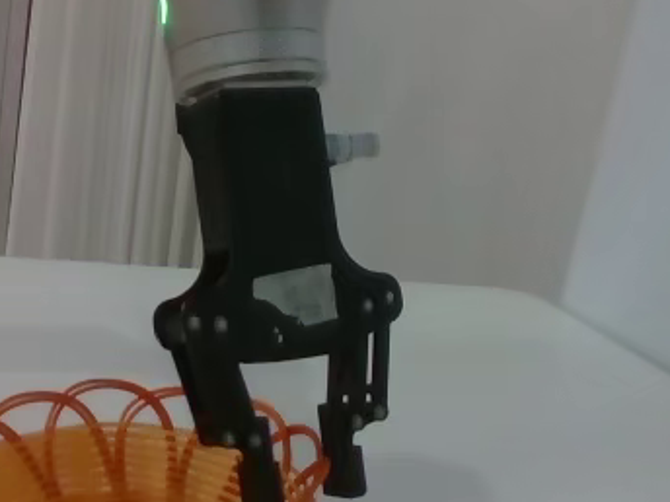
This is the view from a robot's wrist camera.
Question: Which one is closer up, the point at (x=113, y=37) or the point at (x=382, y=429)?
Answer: the point at (x=382, y=429)

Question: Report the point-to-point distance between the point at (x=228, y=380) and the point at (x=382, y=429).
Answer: 9.9 inches

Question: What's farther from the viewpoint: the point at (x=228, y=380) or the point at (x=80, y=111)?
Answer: the point at (x=80, y=111)

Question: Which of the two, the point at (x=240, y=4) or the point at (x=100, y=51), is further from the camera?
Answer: the point at (x=100, y=51)

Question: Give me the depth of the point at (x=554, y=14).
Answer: 40.6 inches

